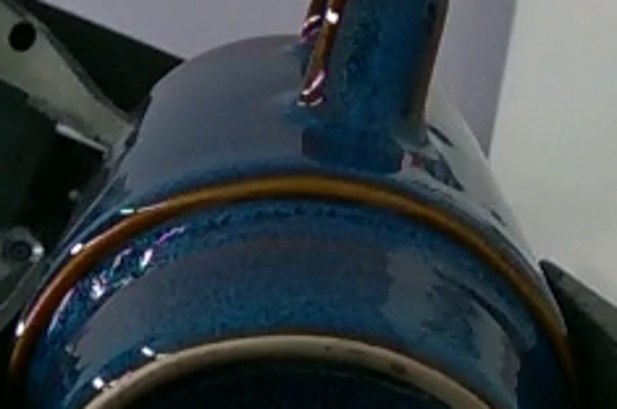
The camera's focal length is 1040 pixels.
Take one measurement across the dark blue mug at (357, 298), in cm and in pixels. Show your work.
Physical span: about 5.2 cm
Edges: (38, 298), (550, 298)
Apparent span = 550 - 38 = 512 px
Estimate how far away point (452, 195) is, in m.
0.111
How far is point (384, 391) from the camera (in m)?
0.089
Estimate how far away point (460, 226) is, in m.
0.106
